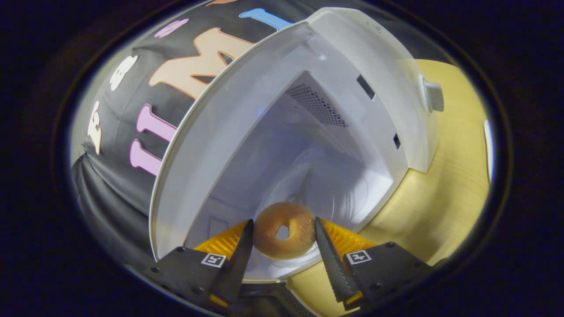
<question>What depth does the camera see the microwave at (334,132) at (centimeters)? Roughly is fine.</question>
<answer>15 centimeters</answer>
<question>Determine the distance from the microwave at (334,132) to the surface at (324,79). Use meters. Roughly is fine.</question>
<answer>0.09 meters</answer>
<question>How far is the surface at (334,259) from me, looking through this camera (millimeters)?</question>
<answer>64 millimeters</answer>
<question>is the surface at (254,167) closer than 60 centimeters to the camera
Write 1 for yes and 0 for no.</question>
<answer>1</answer>
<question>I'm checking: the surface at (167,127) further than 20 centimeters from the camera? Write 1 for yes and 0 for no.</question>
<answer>1</answer>
